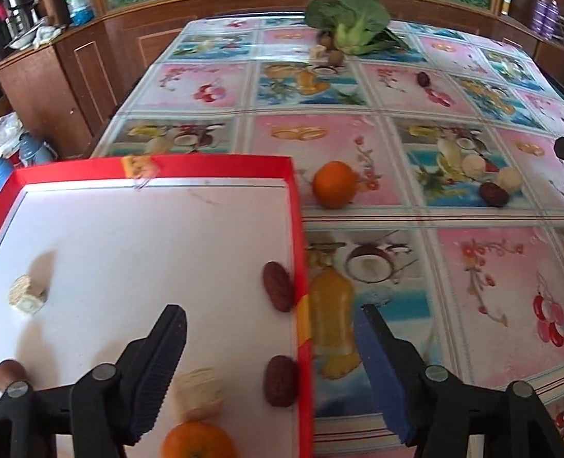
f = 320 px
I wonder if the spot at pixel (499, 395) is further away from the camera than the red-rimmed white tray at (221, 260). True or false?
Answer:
false
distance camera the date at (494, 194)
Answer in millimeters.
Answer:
229 mm
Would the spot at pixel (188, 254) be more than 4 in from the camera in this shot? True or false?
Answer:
true
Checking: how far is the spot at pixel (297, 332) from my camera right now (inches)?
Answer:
6.4 in
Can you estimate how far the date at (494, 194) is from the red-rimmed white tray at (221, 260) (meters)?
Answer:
0.231 m
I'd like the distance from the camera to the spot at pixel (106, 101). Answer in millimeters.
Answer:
1236 mm
